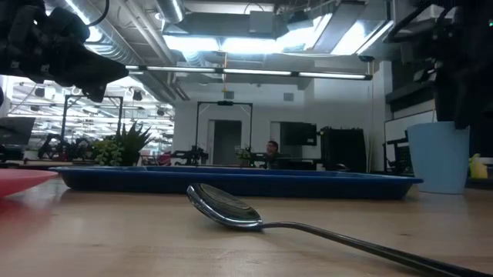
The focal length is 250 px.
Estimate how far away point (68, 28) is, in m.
0.39
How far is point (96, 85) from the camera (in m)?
0.40
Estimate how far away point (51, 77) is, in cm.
37.4
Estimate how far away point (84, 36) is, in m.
0.42
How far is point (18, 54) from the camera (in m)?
0.36
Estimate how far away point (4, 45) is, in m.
0.36
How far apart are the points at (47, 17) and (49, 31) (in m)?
0.06
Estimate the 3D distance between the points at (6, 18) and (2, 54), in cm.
5.5
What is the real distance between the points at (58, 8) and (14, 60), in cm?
10.0
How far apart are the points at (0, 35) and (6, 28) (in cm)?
3.4
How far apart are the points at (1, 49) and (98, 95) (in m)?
0.14
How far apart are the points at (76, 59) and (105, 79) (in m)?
0.04
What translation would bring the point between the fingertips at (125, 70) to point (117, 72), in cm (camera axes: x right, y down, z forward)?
-0.8, 0.6, -0.7
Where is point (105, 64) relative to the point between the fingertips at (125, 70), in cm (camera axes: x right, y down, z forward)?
-2.1, -0.5, -1.6
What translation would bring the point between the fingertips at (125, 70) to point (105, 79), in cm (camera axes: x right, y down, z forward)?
-3.1, 1.4, 0.2
